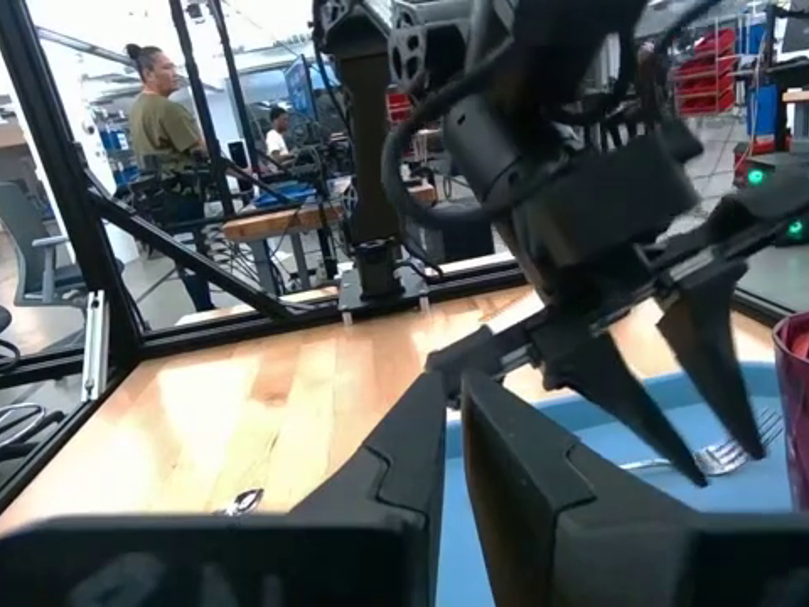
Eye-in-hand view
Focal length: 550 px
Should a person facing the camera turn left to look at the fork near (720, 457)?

yes

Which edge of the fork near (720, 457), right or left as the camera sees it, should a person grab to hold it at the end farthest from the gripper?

right

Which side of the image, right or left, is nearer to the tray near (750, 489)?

right

